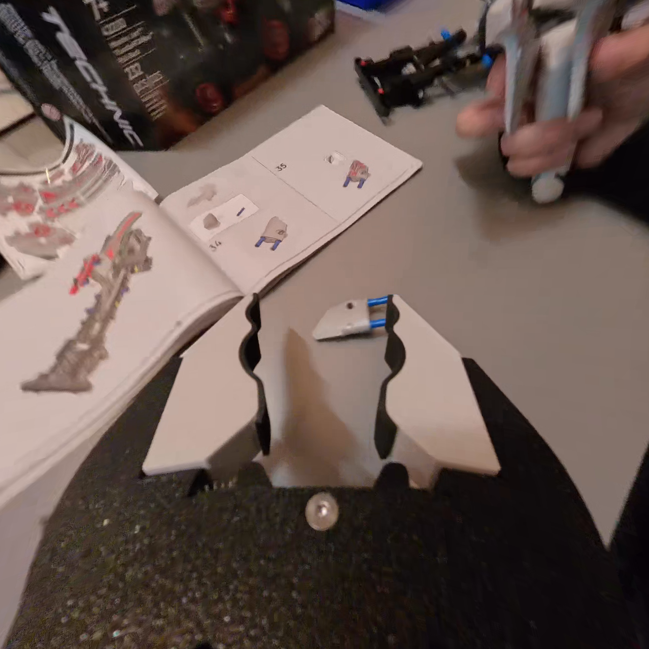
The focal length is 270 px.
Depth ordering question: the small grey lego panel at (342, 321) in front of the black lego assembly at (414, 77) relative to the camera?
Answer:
Yes
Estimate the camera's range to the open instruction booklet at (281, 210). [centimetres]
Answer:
It's roughly 22.6 cm from the lens.
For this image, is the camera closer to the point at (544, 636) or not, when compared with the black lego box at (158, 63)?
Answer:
Yes
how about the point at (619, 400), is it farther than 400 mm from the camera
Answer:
No
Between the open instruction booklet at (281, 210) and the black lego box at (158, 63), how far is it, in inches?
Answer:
I get 5.9 in.
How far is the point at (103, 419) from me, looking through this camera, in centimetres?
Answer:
It's about 16.7 cm away.
